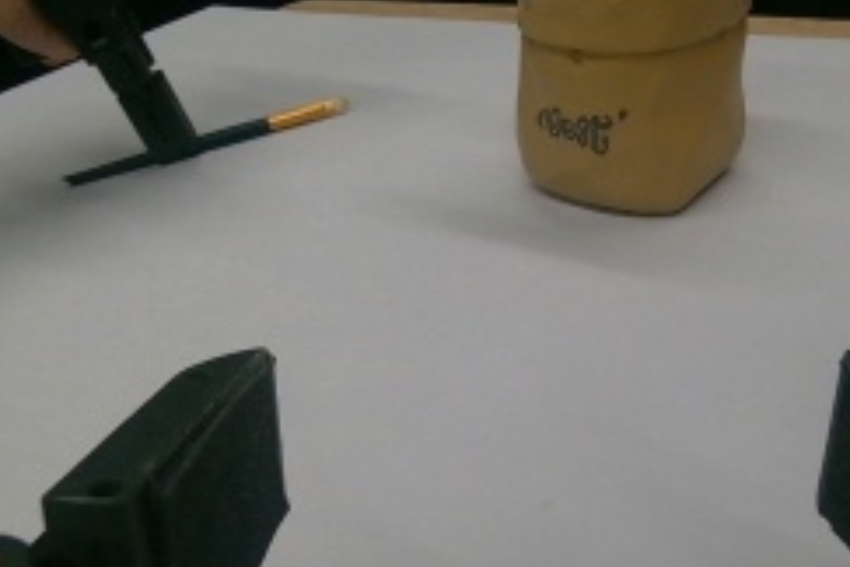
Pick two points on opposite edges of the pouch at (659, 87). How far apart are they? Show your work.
Actual span: about 7.6 cm
Opposite edges: (519, 87), (739, 87)
Span in the image = 739 - 519 = 220 px
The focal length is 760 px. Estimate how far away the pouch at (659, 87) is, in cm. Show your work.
Distance = focal length * actual span / span in the image = 760 * 7.6 / 220 = 26.3 cm
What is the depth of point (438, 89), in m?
0.41
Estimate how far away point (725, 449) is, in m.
0.19
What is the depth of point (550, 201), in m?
0.30
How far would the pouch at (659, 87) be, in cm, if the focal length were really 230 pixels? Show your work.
Distance = focal length * actual span / span in the image = 230 * 7.6 / 220 = 7.9 cm
